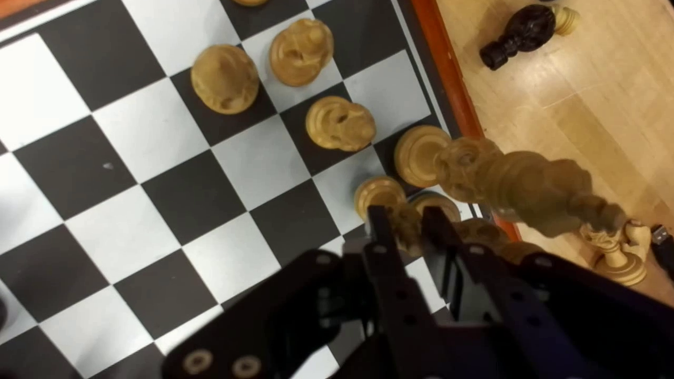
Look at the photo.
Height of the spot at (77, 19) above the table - 0.7 inches
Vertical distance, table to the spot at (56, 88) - 0.7 inches
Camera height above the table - 9.0 inches
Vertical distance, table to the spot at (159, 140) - 0.7 inches
